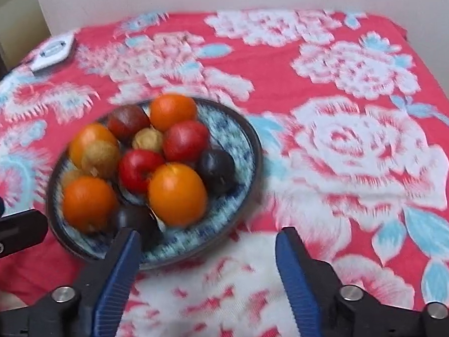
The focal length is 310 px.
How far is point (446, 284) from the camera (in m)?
0.120
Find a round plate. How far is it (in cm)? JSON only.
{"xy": [232, 133], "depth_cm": 21.5}
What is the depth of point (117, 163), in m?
0.181
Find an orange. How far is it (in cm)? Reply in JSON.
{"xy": [177, 192], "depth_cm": 15.7}
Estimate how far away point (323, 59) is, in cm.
29.4
